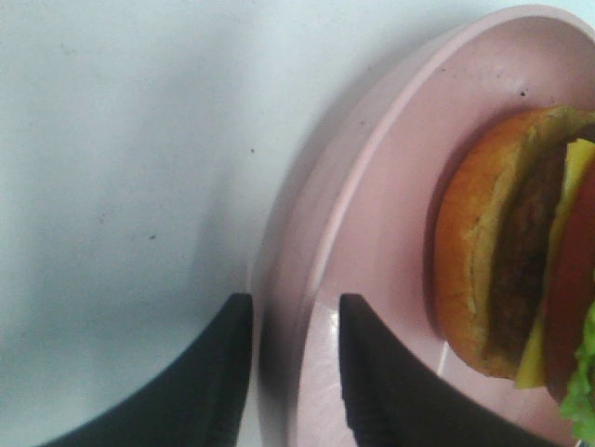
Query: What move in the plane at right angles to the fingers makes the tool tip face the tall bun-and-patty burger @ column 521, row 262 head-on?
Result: 7.2 cm right, then 0.2 cm up
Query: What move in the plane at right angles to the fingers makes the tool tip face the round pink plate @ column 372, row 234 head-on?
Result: 2.6 cm right, then 0.7 cm up
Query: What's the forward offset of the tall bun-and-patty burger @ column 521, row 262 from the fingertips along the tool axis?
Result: 3.0 cm
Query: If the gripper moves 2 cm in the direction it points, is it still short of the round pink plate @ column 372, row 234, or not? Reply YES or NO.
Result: YES
